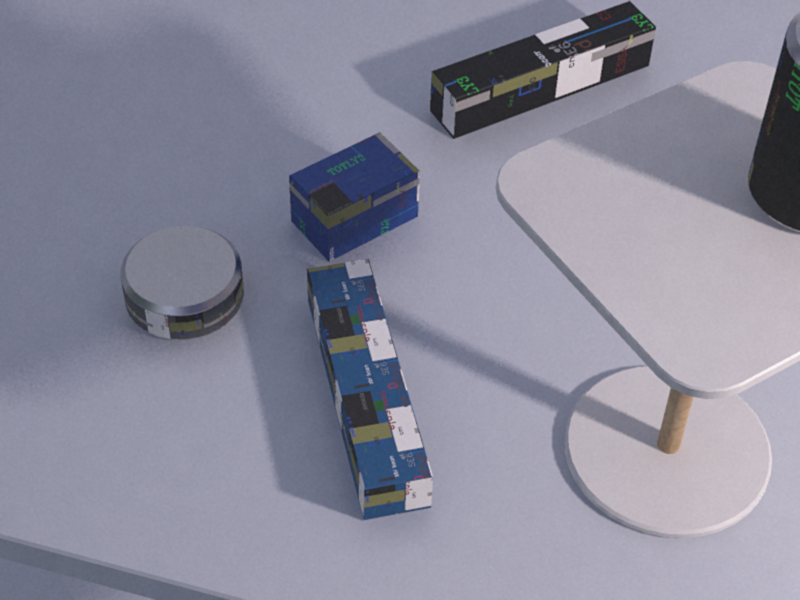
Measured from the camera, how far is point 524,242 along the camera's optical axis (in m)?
1.142

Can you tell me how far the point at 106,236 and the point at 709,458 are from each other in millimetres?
468

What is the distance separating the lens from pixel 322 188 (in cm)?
110.5

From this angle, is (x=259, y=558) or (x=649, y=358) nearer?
(x=649, y=358)

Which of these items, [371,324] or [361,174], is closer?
[371,324]

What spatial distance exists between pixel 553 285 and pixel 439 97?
194 mm

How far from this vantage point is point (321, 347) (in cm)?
106.1

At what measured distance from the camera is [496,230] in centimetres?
115.0

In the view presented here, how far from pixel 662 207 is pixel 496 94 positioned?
380 mm

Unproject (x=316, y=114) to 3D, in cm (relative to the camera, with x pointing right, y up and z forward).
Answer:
(-6.7, 14.9, 123.0)

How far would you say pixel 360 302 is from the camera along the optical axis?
1052 mm

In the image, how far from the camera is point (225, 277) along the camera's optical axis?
106.7 cm

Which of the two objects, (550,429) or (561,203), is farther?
(550,429)

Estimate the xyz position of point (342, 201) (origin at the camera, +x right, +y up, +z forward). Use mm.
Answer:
(-41, 71, 1097)

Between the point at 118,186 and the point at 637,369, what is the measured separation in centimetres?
42.0

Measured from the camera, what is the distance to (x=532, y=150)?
2.862ft

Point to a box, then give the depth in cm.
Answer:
[354, 196], 110.0 cm

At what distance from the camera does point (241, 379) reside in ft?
3.454
